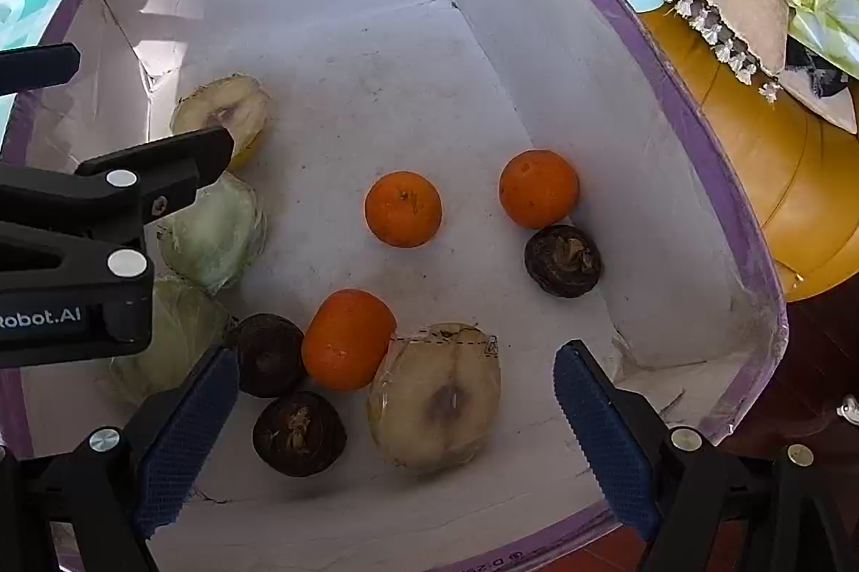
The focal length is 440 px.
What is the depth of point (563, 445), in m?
0.156
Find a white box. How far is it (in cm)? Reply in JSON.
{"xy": [669, 129], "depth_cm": 13.6}
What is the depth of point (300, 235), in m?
0.235
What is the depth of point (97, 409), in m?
0.143
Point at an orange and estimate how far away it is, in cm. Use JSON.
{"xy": [347, 339], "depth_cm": 17.5}
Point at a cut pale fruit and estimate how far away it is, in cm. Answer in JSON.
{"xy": [435, 406], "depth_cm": 16.2}
